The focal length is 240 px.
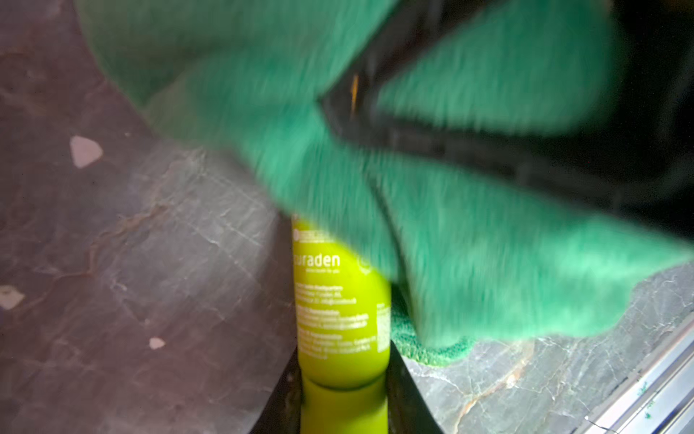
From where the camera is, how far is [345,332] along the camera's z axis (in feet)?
0.240

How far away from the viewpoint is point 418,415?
2.43 inches

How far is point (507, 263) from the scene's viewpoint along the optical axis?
0.068 metres

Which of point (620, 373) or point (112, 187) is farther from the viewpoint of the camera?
point (620, 373)

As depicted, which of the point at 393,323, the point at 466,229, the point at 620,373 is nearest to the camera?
the point at 466,229

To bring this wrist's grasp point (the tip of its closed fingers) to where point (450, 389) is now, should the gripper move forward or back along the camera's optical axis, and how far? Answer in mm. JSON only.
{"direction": "forward", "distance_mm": 19}

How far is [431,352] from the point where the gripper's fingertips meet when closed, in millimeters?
34

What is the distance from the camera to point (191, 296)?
8.7cm

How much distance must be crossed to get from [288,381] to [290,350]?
0.078 feet

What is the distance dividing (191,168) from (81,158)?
0.031 metres

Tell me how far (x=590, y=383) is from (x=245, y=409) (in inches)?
7.11

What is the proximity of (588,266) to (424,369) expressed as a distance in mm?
75

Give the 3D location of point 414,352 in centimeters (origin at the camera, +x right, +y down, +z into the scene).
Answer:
(2.8, 5.1, 9.7)

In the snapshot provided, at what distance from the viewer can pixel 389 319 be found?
83 millimetres

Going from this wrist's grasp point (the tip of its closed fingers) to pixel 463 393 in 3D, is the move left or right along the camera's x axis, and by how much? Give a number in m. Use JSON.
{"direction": "right", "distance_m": 0.057}

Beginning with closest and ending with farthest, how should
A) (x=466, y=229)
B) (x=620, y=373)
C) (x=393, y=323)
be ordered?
1. (x=466, y=229)
2. (x=393, y=323)
3. (x=620, y=373)

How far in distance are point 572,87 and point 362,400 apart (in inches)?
3.56

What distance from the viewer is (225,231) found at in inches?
3.42

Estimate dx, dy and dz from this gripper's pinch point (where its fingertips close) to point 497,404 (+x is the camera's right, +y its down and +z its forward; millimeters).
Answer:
(76, 39, 27)

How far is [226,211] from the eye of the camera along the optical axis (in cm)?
8.6

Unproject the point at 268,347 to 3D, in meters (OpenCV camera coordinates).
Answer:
(-0.030, 0.048, 0.094)

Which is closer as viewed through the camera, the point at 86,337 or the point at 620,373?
the point at 86,337

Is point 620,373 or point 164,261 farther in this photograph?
point 620,373

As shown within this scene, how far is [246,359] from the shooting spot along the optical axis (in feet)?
0.305

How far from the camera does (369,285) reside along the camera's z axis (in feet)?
0.246

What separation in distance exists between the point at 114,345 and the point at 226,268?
4.3cm

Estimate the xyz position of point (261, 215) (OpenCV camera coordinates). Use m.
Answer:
(-0.030, 0.000, 0.089)
